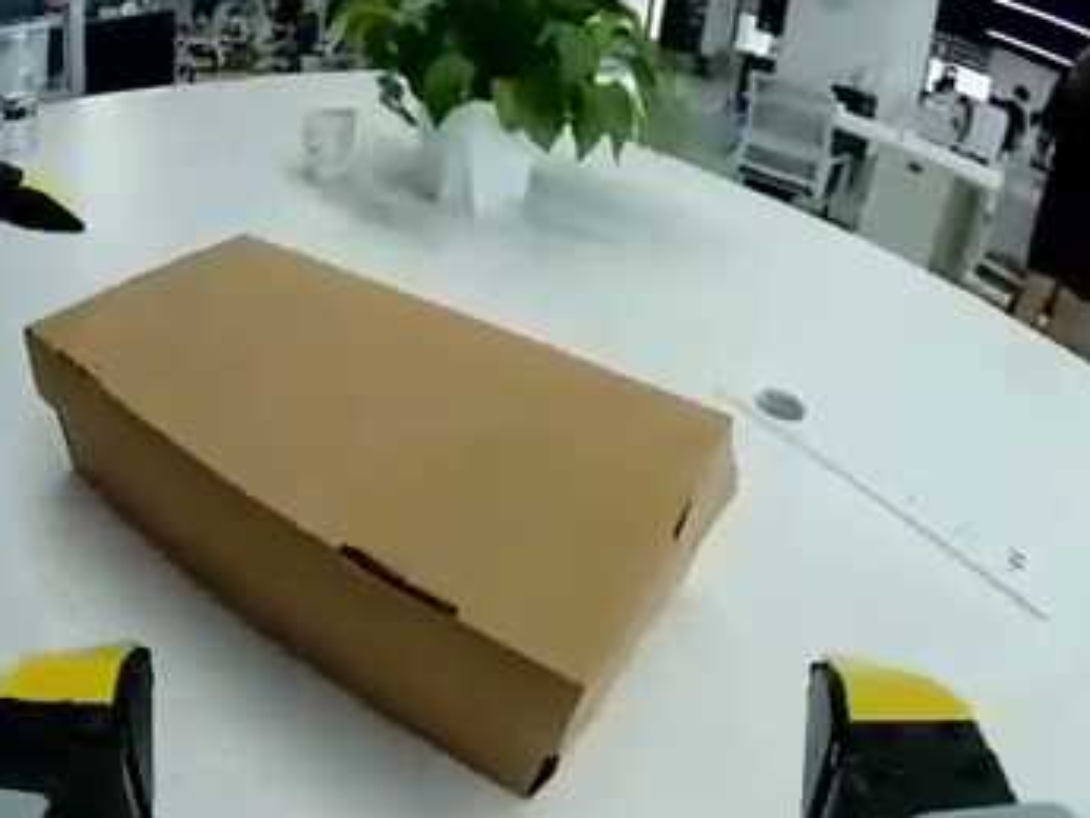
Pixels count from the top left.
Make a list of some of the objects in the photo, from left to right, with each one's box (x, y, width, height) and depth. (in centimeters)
brown cardboard box: [28, 237, 708, 556], 20.3 cm
computer monitor: [82, 9, 95, 86], 231.9 cm
clear glass cup: [303, 107, 54, 76], 80.4 cm
white office chair: [736, 76, 111, 136], 290.4 cm
white office chair: [960, 104, 48, 60], 382.3 cm

